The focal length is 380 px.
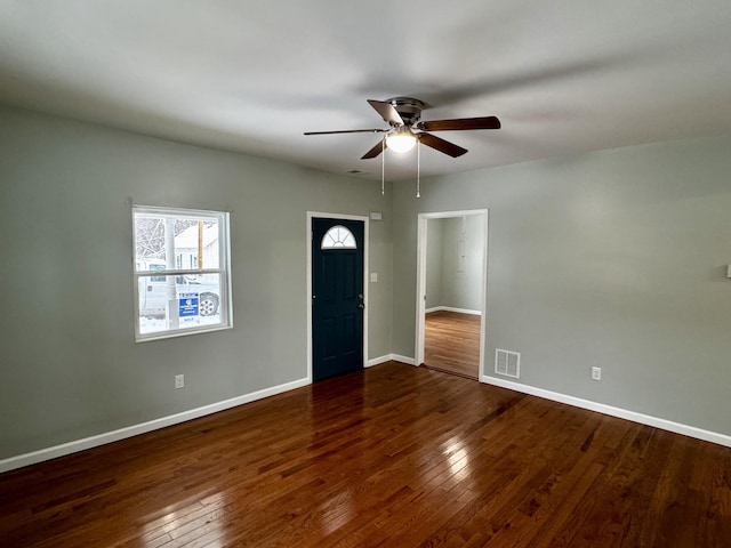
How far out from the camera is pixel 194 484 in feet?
8.64

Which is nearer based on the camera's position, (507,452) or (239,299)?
(507,452)

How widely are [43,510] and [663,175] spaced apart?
17.5 ft

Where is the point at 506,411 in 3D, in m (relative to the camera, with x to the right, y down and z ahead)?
(1.44, 1.41, 3.85)

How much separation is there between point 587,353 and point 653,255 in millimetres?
1137

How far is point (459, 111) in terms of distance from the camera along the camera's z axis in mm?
2691

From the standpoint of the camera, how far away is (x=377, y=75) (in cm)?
212

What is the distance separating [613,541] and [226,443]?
2797 millimetres

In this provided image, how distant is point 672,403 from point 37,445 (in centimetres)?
531

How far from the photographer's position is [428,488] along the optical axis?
102 inches

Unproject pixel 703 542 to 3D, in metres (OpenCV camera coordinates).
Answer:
(1.91, 1.52, 2.13)

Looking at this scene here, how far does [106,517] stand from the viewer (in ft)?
7.55

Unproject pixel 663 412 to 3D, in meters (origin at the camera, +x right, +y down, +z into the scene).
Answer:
(2.74, 1.28, 3.48)

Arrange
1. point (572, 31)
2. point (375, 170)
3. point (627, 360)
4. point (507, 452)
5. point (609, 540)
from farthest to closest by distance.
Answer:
point (375, 170) → point (627, 360) → point (507, 452) → point (609, 540) → point (572, 31)

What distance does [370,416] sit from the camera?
3732 mm

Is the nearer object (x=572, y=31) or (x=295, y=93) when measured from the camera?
(x=572, y=31)

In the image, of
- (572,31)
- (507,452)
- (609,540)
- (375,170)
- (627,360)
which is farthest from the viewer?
(375,170)

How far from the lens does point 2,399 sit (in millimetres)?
2717

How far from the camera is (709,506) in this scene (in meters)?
2.43

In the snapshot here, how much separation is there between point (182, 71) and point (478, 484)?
322cm

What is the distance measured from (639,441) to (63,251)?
16.3 ft

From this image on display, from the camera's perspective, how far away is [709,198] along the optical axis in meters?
3.19

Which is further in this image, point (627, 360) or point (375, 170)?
point (375, 170)
